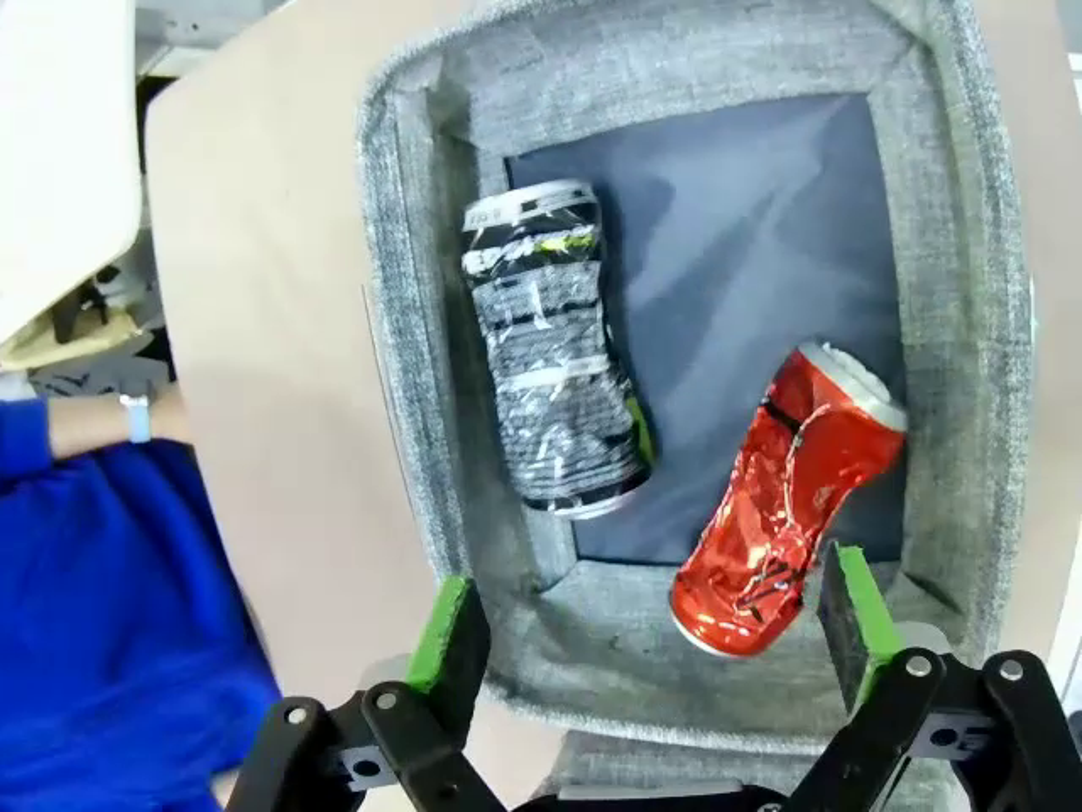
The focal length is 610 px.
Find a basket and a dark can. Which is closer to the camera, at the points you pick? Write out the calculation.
Basket: at (981, 339), depth ≈ 15.7 cm
Dark can: at (553, 349), depth ≈ 24.1 cm
Compare the depths: 15.7 < 24.1
Closer to the camera: basket
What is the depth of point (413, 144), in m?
0.230
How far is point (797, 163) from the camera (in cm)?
21.8
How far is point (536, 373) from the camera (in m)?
0.244
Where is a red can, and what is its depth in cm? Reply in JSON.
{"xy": [781, 501], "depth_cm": 21.6}
